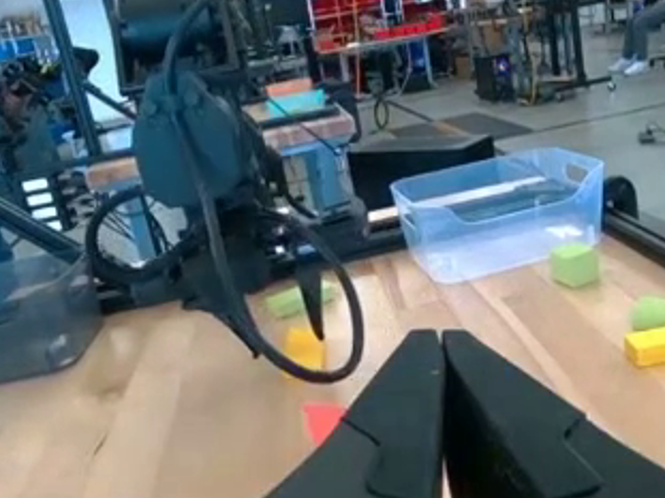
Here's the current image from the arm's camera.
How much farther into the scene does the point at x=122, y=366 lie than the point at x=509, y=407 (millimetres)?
By about 574 mm.
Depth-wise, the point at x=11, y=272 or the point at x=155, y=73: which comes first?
The point at x=155, y=73, I think.
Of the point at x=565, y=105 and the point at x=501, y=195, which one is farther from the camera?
That's the point at x=565, y=105.
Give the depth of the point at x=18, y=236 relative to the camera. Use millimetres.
The camera is 779 mm from the point at x=18, y=236.
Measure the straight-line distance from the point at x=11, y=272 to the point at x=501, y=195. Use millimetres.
About 549 mm.
